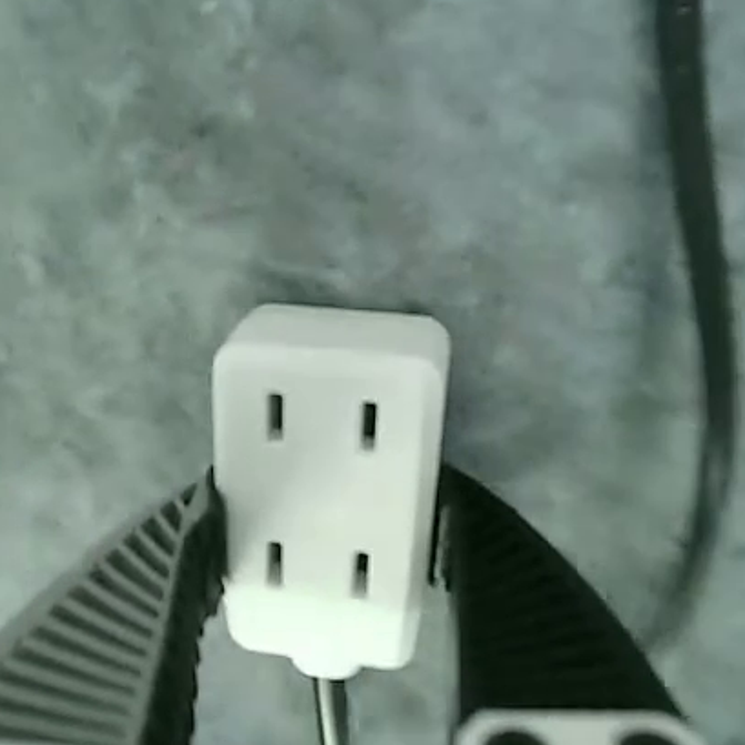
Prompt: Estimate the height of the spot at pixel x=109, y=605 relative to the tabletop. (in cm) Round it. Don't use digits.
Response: four centimetres

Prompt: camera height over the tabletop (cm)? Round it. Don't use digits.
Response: twelve centimetres

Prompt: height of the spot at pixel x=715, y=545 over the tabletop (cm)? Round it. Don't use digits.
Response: zero centimetres

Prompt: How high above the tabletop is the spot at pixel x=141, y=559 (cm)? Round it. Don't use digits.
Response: three centimetres

